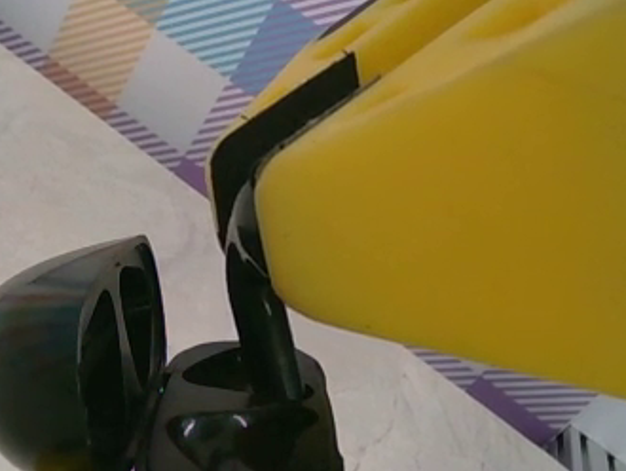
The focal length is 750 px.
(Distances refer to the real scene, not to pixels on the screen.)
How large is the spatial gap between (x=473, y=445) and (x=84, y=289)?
55.6 cm

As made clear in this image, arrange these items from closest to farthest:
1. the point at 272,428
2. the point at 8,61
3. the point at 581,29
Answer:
the point at 581,29
the point at 272,428
the point at 8,61

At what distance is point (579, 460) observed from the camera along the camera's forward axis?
66.5cm

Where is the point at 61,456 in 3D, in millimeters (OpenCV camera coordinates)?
(-23, 21, 67)

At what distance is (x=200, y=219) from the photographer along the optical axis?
615 mm

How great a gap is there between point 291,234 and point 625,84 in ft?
0.098

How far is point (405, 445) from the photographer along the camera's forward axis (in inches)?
20.93

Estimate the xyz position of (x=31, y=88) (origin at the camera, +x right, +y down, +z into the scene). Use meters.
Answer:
(-0.245, -0.128, 0.626)

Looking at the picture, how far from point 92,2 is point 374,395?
45.8cm

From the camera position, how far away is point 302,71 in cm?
9.6

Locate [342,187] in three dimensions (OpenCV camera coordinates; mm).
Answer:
(2, -4, 65)

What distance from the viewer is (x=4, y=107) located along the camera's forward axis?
22.63 inches

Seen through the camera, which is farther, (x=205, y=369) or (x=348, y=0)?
(x=348, y=0)

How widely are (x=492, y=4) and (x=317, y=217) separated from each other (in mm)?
26

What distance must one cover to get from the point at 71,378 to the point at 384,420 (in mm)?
497

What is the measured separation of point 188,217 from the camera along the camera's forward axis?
607mm

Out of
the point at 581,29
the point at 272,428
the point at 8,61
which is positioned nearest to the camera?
the point at 581,29

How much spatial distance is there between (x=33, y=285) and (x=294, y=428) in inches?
1.20

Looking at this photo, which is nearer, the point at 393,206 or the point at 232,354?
the point at 393,206

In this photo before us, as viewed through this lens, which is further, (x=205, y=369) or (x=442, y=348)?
(x=205, y=369)

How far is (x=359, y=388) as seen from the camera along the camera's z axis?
553 mm

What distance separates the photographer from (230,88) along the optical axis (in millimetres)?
700

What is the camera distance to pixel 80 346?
2.53 inches
